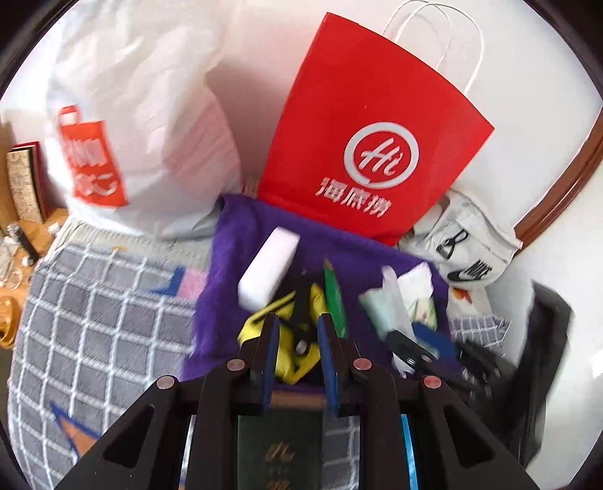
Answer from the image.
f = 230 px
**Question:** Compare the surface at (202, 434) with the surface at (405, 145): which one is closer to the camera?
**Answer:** The surface at (202, 434).

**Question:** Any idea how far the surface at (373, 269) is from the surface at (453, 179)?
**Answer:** Approximately 17.8 cm.

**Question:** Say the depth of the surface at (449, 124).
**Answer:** Approximately 17.6 cm.

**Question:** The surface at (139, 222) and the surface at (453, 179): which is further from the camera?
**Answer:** The surface at (453, 179).

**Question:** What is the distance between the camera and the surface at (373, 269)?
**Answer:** Approximately 33.6 cm.

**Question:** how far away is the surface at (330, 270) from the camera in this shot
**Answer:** Approximately 26.2 cm.

